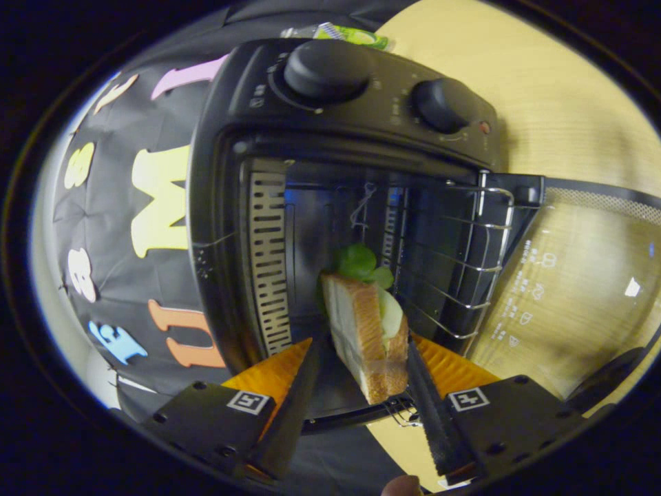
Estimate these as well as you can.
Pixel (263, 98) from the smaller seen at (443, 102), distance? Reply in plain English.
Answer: The distance of pixel (263, 98) from the smaller seen at (443, 102) is about 88 mm.
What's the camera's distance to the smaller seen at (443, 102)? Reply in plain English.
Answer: The distance from the camera to the smaller seen at (443, 102) comes out to 78 mm.
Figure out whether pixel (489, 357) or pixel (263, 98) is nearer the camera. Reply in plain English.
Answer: Of the two, pixel (263, 98) and pixel (489, 357), the one nearest the camera is pixel (263, 98).
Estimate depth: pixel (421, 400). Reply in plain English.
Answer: Pixel (421, 400) is at a depth of 68 mm.
